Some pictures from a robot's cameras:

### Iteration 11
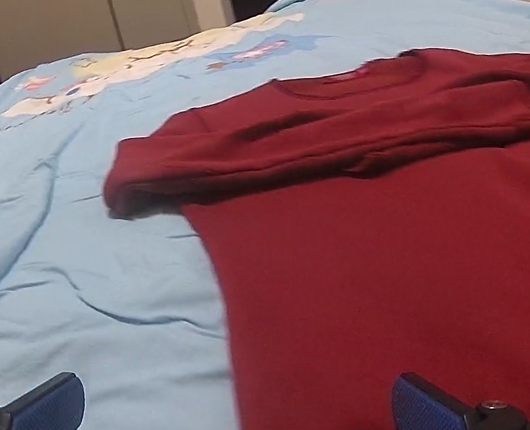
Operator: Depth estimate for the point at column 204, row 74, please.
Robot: 804 mm.
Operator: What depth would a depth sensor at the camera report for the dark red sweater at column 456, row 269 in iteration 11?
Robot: 222 mm.
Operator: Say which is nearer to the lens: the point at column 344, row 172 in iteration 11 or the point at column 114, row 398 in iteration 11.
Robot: The point at column 114, row 398 in iteration 11.

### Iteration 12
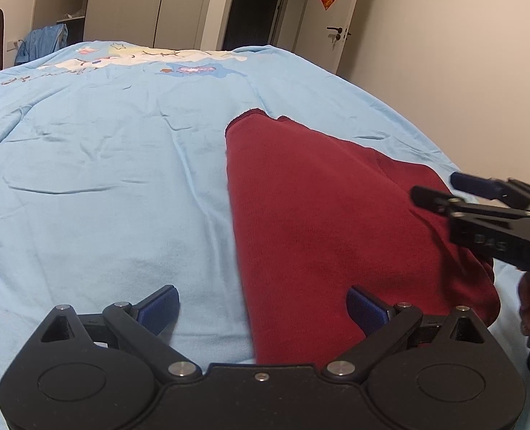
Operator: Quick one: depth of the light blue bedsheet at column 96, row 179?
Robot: 220 mm.

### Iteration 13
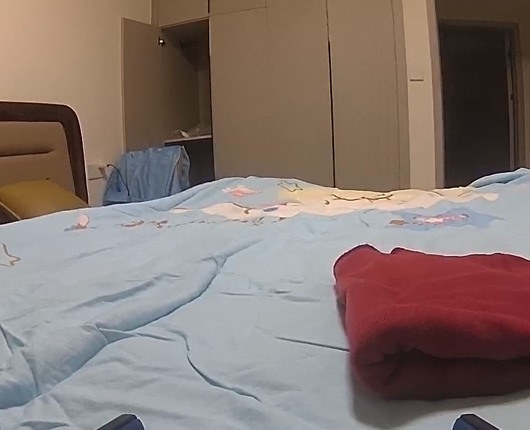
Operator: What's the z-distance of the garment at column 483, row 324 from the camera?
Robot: 246 mm.
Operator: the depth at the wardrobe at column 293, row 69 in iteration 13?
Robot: 3109 mm.
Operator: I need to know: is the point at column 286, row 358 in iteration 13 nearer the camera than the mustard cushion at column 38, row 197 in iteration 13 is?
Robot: Yes.
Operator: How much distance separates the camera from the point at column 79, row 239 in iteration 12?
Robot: 159 mm.
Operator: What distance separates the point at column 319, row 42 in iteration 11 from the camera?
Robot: 814 mm.
